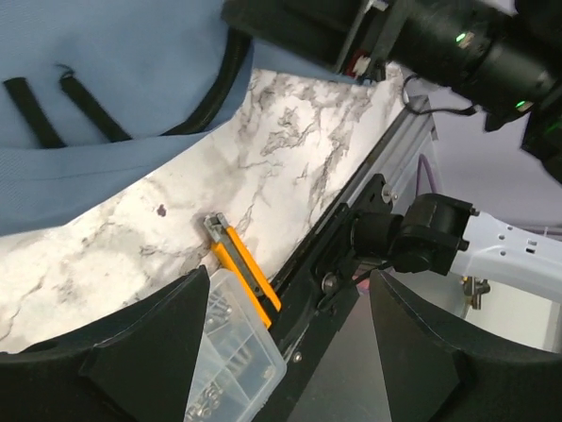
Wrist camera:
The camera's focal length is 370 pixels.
In the left-right direction, how far is the fabric at (147, 56) from the fingers? (in millimetres) Reply in plain English.
Compared with the fingertips, the fabric at (147, 56) sits off to the side by 94 mm to the left.
What left-right shift would put the TCP in line with the black strap at (17, 87)? (in millimetres) Reply in plain English.
The side-to-side move that centers the gripper on the black strap at (17, 87) is 152 mm to the left.
